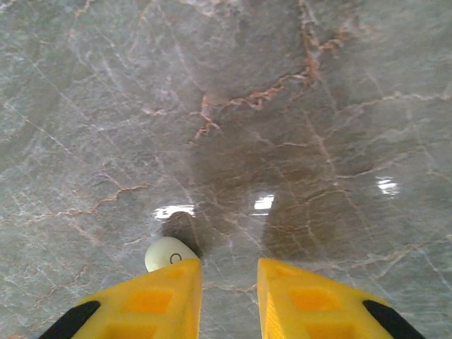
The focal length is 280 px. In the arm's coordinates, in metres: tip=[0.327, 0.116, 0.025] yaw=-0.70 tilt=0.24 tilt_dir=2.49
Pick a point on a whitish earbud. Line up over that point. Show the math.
Whitish earbud: pixel (168, 253)
Spot straight below the gripper: (235, 253)
Offset right in the image ≈ -0.023 m
Offset up in the image ≈ 0.002 m
Image right, in the arm's axes = (cos(yaw), sin(yaw)) = (cos(-0.70), sin(-0.70)) = (0.765, -0.644)
Image up, in the arm's axes = (-sin(yaw), cos(yaw)) = (0.644, 0.765)
Move = offset right × image right + offset up × image up = -0.023 × (0.765, -0.644) + 0.002 × (0.644, 0.765) = (-0.016, 0.016) m
Goal = tip + move = (0.327, 0.116) + (-0.016, 0.016) = (0.311, 0.132) m
Distance to move = √((-0.016)² + 0.016²) = 0.023 m
Lined up before the move (within 0.02 m)? 0.023 ≥ 0.02, so no
